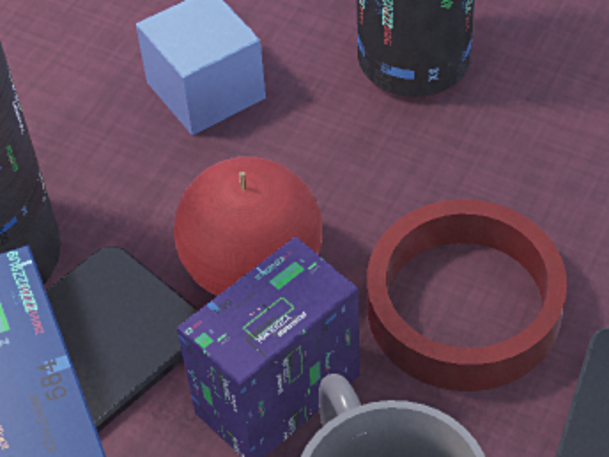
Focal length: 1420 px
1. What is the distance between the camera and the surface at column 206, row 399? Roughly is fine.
24 in
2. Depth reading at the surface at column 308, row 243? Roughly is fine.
26 in
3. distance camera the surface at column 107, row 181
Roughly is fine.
29 in
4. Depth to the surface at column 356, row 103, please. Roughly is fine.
30 in
